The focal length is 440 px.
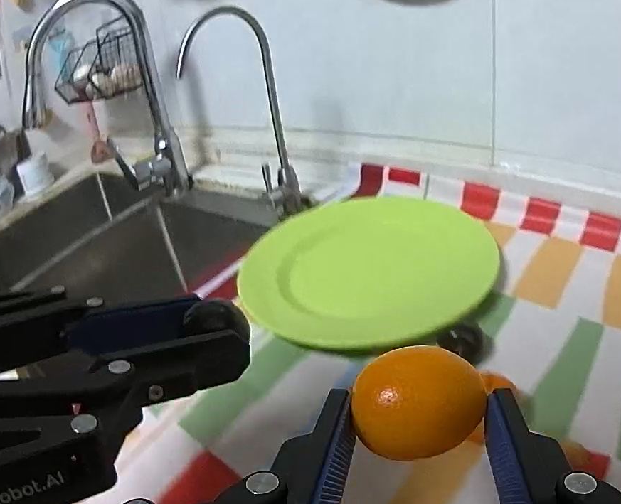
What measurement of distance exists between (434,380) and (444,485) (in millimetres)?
134

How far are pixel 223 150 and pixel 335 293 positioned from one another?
0.452 meters

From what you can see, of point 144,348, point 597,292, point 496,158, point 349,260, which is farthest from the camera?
point 496,158

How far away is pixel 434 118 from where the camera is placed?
0.457 m

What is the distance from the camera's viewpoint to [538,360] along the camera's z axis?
0.252 meters

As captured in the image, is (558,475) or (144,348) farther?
(144,348)

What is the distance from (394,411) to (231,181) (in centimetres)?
59.5

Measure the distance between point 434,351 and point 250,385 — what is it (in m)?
0.201

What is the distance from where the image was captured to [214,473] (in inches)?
9.16

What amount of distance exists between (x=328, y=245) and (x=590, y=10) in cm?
33.2

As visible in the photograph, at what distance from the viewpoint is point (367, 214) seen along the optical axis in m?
0.441

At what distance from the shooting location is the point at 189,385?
0.445ft

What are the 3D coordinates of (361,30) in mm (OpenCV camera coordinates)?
(45, -257, 460)

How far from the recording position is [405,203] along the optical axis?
43.7 cm

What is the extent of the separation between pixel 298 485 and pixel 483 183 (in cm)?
41.9

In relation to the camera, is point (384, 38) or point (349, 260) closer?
point (349, 260)

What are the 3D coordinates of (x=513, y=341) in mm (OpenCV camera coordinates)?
(138, 62, 273)

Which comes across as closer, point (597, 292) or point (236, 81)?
point (597, 292)

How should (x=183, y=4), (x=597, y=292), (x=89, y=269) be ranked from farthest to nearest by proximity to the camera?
(x=183, y=4)
(x=89, y=269)
(x=597, y=292)

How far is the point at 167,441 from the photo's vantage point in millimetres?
259

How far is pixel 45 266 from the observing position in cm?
59.8

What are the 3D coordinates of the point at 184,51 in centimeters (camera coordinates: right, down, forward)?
(-12.3, -18.0, 36.0)

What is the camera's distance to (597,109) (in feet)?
1.082
